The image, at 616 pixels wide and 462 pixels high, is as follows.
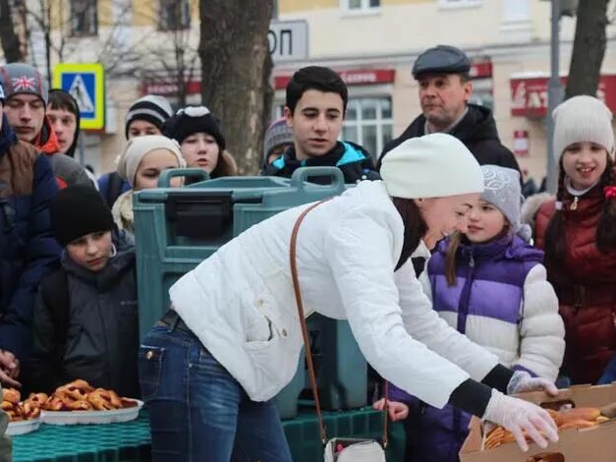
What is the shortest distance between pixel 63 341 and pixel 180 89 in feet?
100.0

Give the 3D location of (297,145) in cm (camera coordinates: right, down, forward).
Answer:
(-5, -37, 695)

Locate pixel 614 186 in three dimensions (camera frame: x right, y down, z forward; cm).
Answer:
(132, -19, 698)

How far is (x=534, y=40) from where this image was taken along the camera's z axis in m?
36.8

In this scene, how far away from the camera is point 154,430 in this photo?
522 cm

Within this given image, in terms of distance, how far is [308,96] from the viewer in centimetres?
675

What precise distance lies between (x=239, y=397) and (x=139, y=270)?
3.48 feet

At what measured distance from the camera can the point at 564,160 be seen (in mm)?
7077

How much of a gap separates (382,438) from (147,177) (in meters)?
2.32

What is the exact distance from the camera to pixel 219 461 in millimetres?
5131

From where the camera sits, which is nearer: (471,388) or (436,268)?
(471,388)

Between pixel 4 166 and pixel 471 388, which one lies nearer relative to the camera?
pixel 471 388

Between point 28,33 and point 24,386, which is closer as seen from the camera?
point 24,386

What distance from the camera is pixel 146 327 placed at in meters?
5.99

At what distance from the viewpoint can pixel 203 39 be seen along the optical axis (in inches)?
464

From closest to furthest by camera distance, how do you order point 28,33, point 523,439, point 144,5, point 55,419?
point 523,439 < point 55,419 < point 28,33 < point 144,5

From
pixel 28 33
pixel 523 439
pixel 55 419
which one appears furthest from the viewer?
pixel 28 33

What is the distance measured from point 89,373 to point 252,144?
19.0 ft

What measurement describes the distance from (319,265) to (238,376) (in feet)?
1.51

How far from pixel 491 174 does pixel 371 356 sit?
2031mm

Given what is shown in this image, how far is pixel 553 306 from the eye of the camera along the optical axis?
6337 mm

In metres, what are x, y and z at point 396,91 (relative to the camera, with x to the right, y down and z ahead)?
(2.16, -3.40, 39.36)

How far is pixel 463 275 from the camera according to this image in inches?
252
